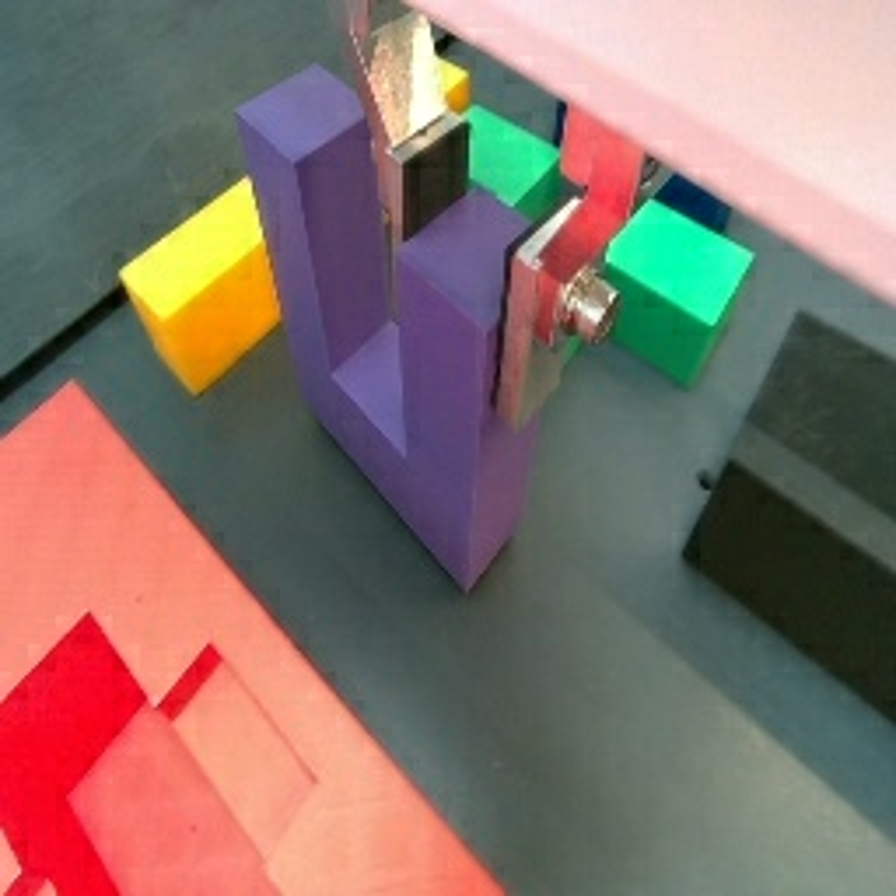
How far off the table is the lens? 18.8 cm
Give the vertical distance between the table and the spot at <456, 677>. 0.0 cm
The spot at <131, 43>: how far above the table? 6.3 cm
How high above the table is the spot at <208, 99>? 3.8 cm
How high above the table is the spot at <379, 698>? 0.0 cm
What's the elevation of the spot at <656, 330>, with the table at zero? 1.5 cm
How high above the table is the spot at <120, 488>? 5.4 cm
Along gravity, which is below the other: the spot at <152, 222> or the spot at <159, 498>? the spot at <152, 222>
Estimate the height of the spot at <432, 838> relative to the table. 5.4 cm
